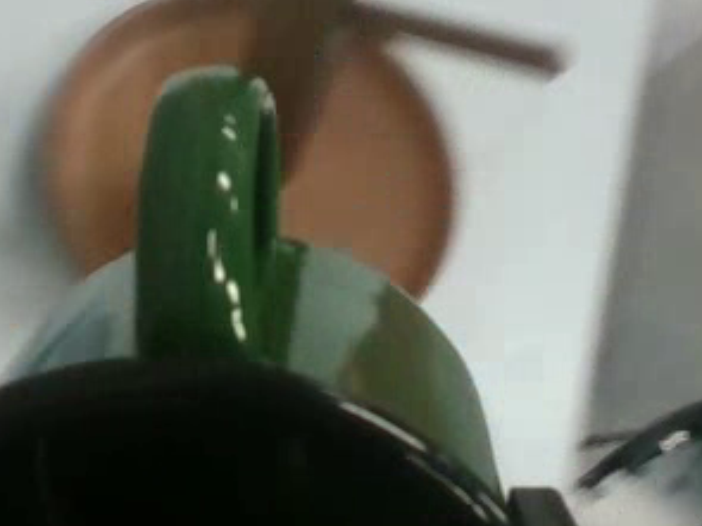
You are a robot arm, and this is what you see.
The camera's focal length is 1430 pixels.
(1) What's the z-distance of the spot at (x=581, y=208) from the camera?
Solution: 54.6 centimetres
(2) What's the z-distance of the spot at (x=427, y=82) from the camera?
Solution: 55.0 centimetres
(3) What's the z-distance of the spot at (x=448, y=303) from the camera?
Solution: 51.8 centimetres
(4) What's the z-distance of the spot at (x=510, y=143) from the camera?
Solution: 54.8 centimetres
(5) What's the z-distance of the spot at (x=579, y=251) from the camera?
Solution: 53.9 centimetres
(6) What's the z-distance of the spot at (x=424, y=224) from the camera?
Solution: 51.5 centimetres
